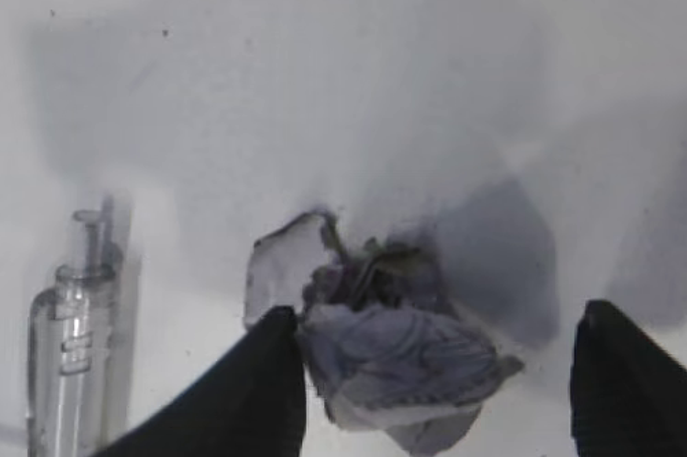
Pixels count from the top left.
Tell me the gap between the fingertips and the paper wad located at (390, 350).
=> 0.7 in
